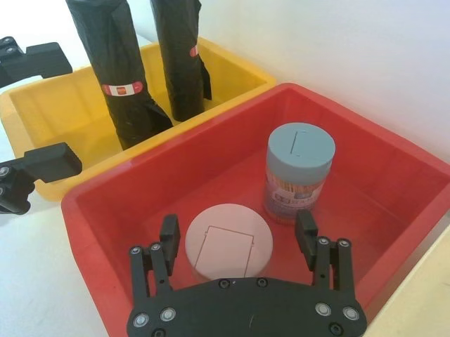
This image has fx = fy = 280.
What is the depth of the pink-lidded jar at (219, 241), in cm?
15.8
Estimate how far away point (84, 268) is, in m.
0.157
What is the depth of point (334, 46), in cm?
27.2
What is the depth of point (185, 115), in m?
0.326
